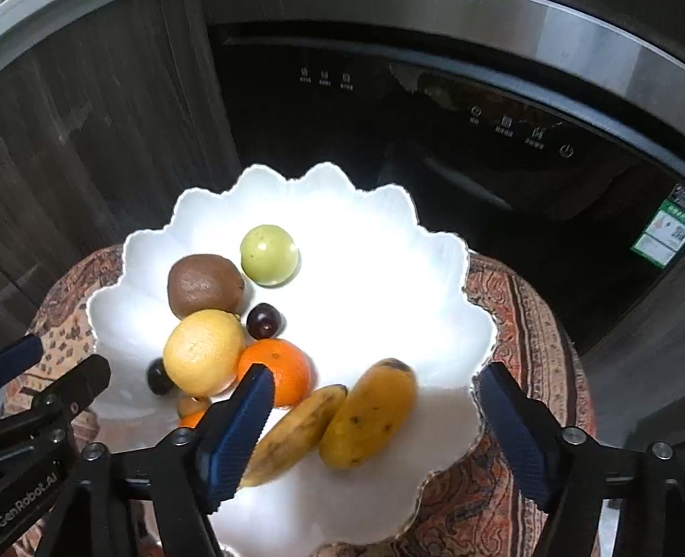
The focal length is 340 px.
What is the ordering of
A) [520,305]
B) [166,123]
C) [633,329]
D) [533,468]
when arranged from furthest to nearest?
1. [166,123]
2. [633,329]
3. [520,305]
4. [533,468]

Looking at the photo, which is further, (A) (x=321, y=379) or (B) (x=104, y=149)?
(B) (x=104, y=149)

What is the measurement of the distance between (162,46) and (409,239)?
43.1 centimetres

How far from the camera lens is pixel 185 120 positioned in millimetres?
445

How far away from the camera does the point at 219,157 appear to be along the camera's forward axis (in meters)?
0.53

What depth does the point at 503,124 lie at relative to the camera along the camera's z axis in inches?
9.43

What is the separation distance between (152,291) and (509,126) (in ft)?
1.07

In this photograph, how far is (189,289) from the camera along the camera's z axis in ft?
0.75

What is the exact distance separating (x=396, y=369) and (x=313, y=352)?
7.9cm

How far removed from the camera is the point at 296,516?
16.1 cm

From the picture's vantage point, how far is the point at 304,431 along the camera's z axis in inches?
7.40

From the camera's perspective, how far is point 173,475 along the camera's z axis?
0.06m

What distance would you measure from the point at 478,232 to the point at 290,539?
1.096 feet

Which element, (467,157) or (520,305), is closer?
(520,305)

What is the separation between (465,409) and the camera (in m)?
0.16

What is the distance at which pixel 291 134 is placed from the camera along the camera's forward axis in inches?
16.17

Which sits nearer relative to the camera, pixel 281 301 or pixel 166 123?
pixel 281 301

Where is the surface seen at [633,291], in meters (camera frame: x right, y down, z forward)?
(0.296, 0.015, 0.254)

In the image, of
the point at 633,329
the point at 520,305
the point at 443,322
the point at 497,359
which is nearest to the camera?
the point at 443,322

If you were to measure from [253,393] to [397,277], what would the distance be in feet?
0.55

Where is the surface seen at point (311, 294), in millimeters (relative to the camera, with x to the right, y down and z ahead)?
(-25, 13, 276)

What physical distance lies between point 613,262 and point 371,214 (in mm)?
242

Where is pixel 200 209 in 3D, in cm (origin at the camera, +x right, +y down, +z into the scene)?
(-12.4, -5.8, 27.1)
